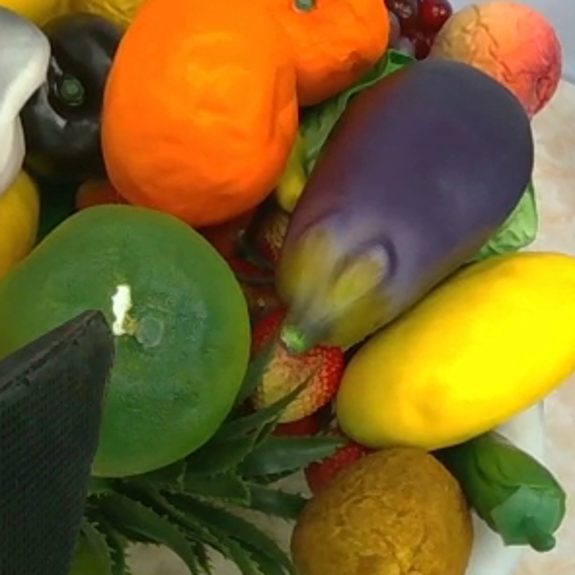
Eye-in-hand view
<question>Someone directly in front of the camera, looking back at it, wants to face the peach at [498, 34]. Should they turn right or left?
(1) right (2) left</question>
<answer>2</answer>
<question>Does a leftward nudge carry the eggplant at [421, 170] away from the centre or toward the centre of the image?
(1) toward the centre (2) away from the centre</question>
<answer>1</answer>
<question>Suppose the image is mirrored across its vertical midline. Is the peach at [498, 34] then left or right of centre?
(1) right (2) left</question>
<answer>2</answer>
